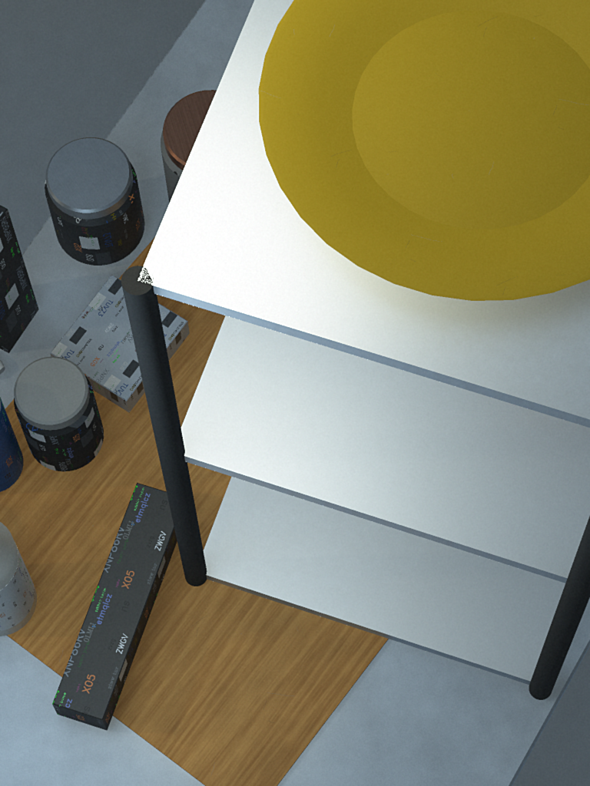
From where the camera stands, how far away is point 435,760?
5.192 feet

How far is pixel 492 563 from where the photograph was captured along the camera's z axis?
163.1 cm

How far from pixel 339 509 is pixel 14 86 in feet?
4.822

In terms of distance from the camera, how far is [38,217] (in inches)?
103.19

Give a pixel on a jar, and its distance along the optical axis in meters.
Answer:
(94, 201), 1.669 meters

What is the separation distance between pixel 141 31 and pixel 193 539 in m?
1.346

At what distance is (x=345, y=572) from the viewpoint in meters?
1.630

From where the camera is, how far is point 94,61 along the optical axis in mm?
2712

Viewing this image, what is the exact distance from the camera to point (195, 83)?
1827 millimetres

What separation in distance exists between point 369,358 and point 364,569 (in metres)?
0.529

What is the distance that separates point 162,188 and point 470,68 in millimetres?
640

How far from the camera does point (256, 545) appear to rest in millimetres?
1640

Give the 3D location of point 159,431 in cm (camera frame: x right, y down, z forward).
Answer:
(-9.0, 2.6, 132.8)

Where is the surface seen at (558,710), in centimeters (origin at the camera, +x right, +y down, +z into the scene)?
(30.9, 37.2, 235.6)

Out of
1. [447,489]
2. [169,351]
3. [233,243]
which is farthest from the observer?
[169,351]

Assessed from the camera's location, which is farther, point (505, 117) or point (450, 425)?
point (450, 425)

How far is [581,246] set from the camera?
1.126 metres

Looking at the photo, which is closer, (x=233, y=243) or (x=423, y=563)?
(x=233, y=243)
